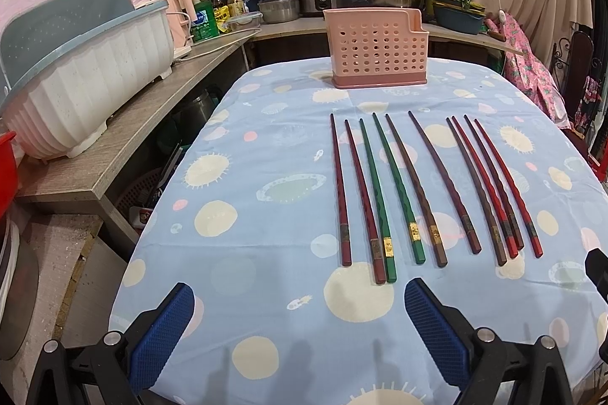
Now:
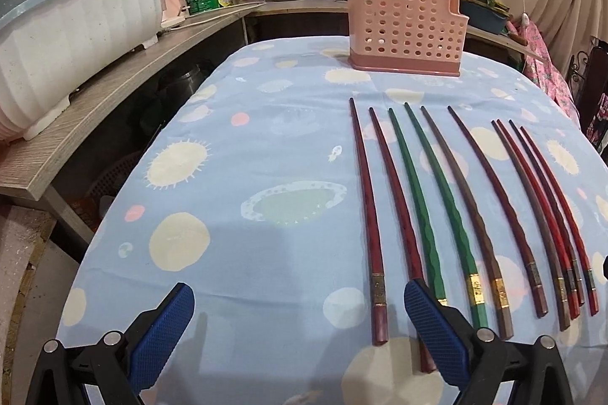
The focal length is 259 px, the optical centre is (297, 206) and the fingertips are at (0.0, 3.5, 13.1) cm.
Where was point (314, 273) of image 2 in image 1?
[304, 228]
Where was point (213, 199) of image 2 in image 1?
[237, 190]
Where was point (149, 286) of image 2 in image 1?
[197, 248]
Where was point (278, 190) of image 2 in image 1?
[280, 181]
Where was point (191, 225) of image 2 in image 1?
[223, 207]
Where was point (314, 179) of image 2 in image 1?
[304, 173]
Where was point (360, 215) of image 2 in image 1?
[334, 192]
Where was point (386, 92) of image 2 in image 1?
[359, 106]
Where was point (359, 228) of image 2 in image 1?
[333, 200]
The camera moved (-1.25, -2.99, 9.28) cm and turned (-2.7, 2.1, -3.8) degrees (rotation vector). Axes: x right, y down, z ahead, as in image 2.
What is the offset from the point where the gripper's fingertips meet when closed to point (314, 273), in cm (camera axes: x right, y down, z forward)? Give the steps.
Same point in image 1: (304, 228)
Lens distortion: small
With the camera's turn undone = (304, 228) rotated by (2.7, -2.1, 3.8) degrees = (293, 216)
Disparity in y = 216 - 273 = -57 px
Pixels from centre = 216 - 206 = 10 px
Depth = (focal length * move down - pixels from centre * move ahead) / disparity = (259 * (-2.99) - 10 * 9.28) / (-57) = (-774.41 - 92.8) / (-57) = -867.21 / (-57) = 15.2 cm
Right of the camera: about 1.1 cm
Down from the camera: about 4.1 cm
From the fingertips = (right, down, depth) - fingertips = (1.1, 4.1, 15.2) - (0.0, 3.5, 13.1) = (1.1, 0.6, 2.1) cm
Is that point where the fingertips would close? no
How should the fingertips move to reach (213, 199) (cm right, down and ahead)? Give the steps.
Same point in image 1: (237, 190)
Lens distortion: small
With the camera's turn undone = (237, 190) rotated by (2.7, -2.1, 3.8) degrees = (228, 173)
Disparity in y = 173 - 199 = -26 px
Pixels from centre = 173 - 206 = -33 px
Depth = (focal length * move down - pixels from centre * move ahead) / disparity = (259 * (-2.99) - (-33) * 9.28) / (-26) = (-774.41 - (-306.24)) / (-26) = -468.17 / (-26) = 18.0 cm
Right of the camera: about -6.0 cm
Down from the camera: about -0.5 cm
From the fingertips = (right, down, depth) - fingertips = (-6.0, -0.5, 18.0) - (0.0, 3.5, 13.1) = (-6.0, -4.0, 4.9) cm
Is that point where the fingertips would close? no
